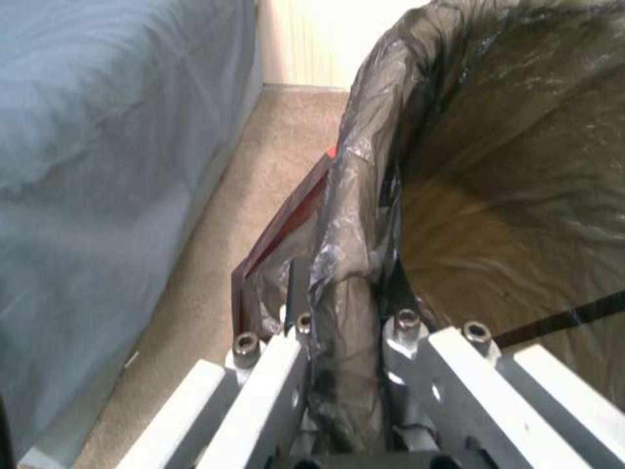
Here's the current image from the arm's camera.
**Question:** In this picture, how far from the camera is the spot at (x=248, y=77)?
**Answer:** It's 68.5 centimetres away.

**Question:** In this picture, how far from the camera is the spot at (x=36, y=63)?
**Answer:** It's 31.4 centimetres away.

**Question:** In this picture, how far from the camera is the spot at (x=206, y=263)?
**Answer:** It's 56.1 centimetres away.

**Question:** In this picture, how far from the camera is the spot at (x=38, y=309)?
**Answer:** It's 25.1 centimetres away.

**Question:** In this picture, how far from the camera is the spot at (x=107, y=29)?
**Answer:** It's 36.4 centimetres away.

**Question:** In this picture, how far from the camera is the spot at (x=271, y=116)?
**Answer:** It's 82.0 centimetres away.

